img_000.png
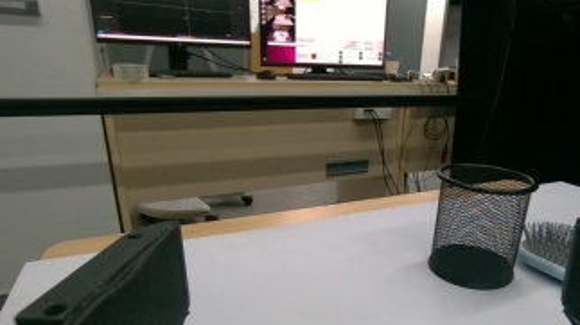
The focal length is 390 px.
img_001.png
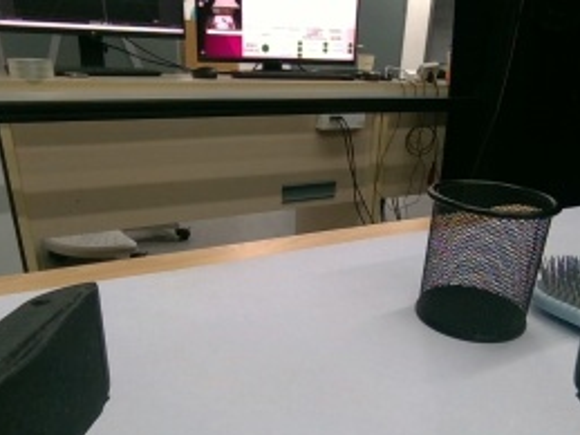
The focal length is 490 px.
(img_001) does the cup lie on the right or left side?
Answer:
Right
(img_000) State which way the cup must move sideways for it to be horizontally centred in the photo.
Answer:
Left
